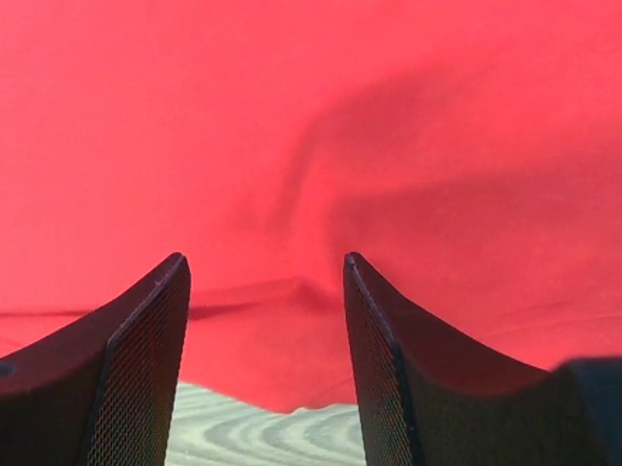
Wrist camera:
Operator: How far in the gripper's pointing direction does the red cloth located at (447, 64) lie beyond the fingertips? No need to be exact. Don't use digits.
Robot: seven centimetres
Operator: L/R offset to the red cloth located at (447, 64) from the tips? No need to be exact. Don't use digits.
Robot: right six centimetres
